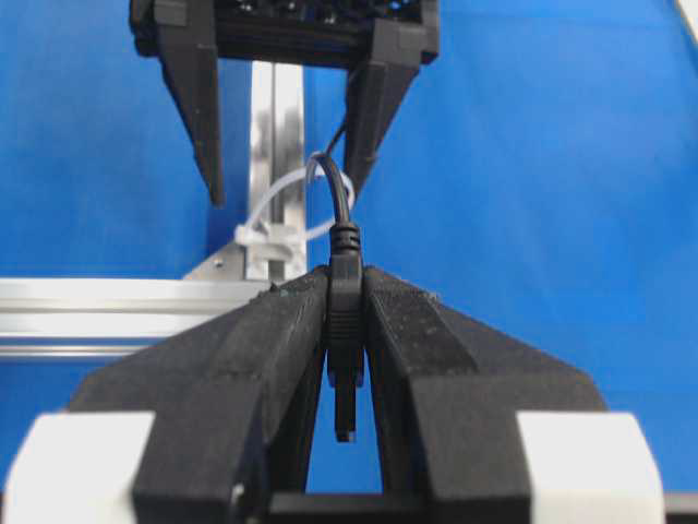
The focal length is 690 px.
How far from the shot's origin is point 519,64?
1.623ft

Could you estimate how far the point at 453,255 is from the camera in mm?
395

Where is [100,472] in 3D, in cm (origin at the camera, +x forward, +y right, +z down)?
(6.3, -2.1, 1.9)

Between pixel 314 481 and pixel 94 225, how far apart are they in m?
0.182

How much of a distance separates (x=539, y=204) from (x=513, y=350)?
1.168 ft

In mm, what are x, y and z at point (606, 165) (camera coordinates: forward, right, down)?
(450, 175, -60)

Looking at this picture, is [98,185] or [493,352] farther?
[98,185]

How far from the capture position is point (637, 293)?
39.5cm

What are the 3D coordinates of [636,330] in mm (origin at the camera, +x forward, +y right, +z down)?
(381, 165, 40)

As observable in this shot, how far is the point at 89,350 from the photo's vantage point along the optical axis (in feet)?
1.063

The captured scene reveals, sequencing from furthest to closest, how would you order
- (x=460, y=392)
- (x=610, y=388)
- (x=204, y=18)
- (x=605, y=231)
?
(x=605, y=231)
(x=610, y=388)
(x=204, y=18)
(x=460, y=392)

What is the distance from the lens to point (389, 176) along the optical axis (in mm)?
422

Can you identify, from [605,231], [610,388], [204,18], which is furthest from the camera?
[605,231]

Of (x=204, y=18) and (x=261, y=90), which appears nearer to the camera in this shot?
(x=204, y=18)

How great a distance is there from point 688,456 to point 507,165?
0.644ft

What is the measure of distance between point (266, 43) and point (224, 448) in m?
0.235

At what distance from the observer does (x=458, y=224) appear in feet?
1.338

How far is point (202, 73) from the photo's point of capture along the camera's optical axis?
0.812ft

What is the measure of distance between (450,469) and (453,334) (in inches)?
1.36

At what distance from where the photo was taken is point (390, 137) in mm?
441

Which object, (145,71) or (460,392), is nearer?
(460,392)

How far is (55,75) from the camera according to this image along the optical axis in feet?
1.426

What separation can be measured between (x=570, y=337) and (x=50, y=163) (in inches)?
12.08
